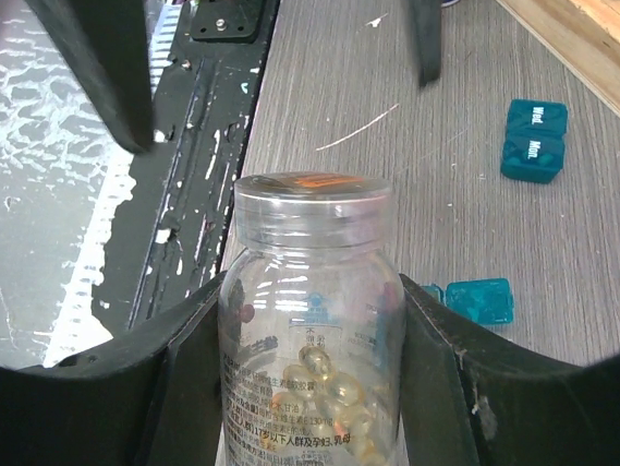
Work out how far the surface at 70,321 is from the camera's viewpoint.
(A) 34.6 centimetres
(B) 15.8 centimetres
(A)
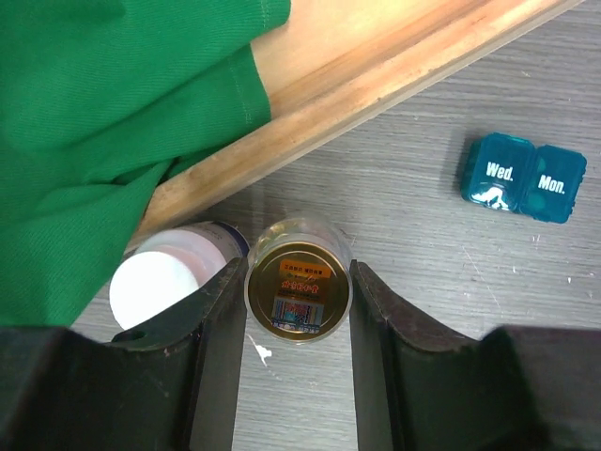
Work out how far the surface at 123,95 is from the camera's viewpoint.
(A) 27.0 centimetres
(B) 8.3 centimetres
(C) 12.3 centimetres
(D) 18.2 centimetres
(D)
